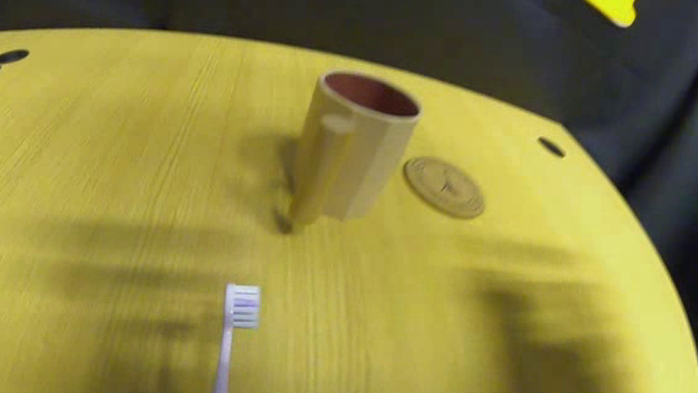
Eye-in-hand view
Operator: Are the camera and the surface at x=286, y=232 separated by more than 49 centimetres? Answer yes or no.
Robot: no
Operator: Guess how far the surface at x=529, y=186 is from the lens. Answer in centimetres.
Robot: 46.4 centimetres
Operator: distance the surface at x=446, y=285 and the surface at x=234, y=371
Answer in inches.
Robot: 6.9 inches
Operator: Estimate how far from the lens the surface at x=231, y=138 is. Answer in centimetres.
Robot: 34.4 centimetres
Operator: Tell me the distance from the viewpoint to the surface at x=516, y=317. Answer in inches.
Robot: 11.5 inches
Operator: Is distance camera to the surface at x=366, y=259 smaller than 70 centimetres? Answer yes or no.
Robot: yes
